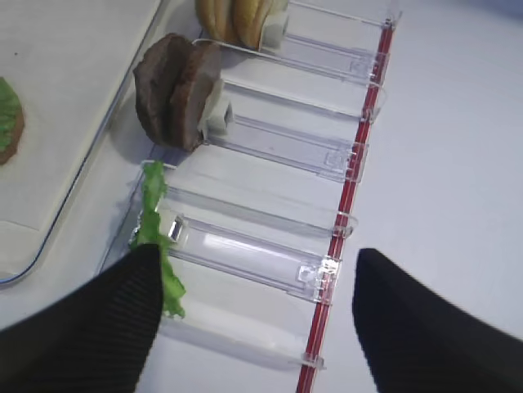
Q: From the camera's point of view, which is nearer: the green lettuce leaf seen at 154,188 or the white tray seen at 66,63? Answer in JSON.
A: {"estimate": "green lettuce leaf"}
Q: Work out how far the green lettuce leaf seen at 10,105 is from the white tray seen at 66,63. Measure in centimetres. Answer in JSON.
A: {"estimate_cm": 6.7}
